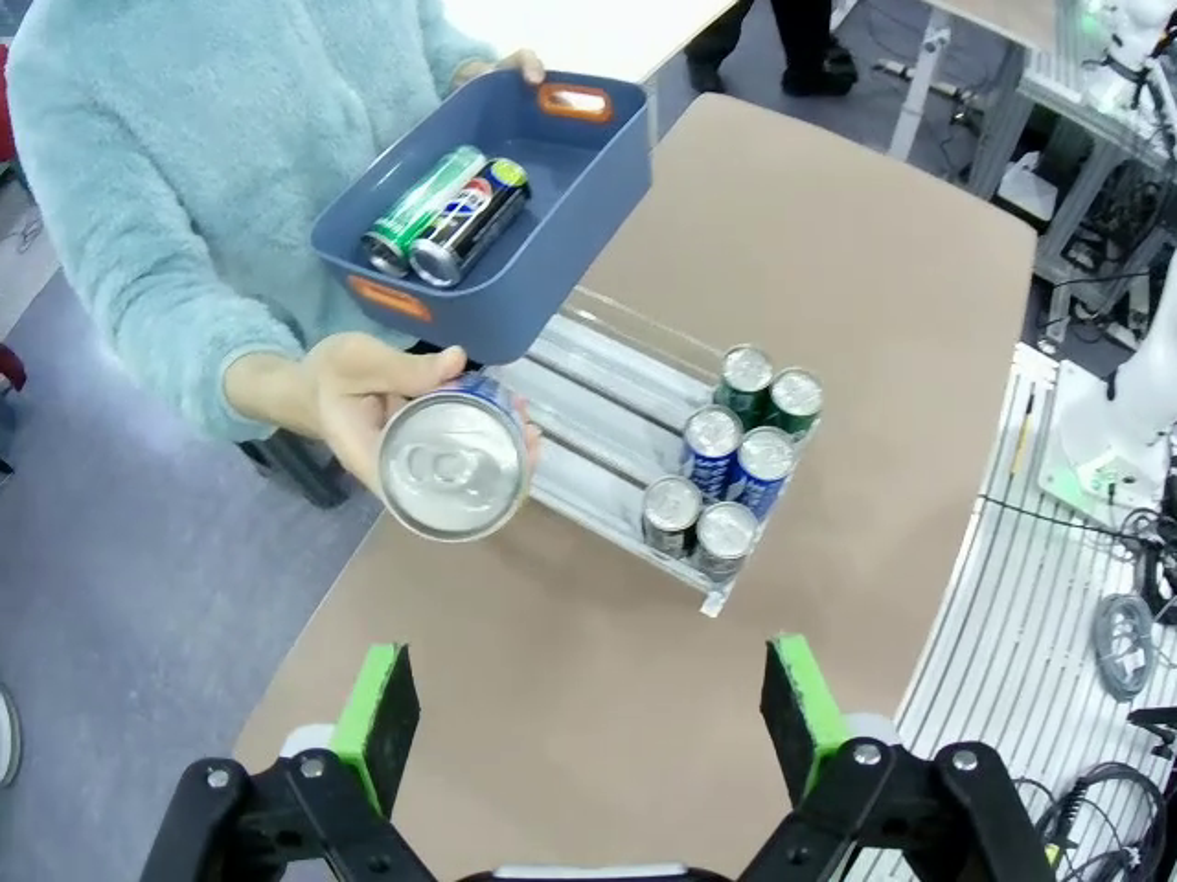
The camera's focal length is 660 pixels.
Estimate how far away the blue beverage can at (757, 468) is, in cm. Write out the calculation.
True span: about 4.9 cm
Edge pixels: (736, 458), (786, 482)
Span in the image = sqrt((786 - 736)^2 + (482 - 458)^2) = 55 px
Depth = focal length * true span / span in the image = 660 * 4.9 / 55 = 58.8 cm
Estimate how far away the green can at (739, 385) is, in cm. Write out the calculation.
True span: about 4.7 cm
Edge pixels: (719, 380), (767, 393)
Span in the image = sqrt((767 - 719)^2 + (393 - 380)^2) = 50 px
Depth = focal length * true span / span in the image = 660 * 4.7 / 50 = 62.0 cm
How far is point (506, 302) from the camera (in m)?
0.447
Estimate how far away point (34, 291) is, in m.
2.227
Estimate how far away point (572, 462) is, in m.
0.731
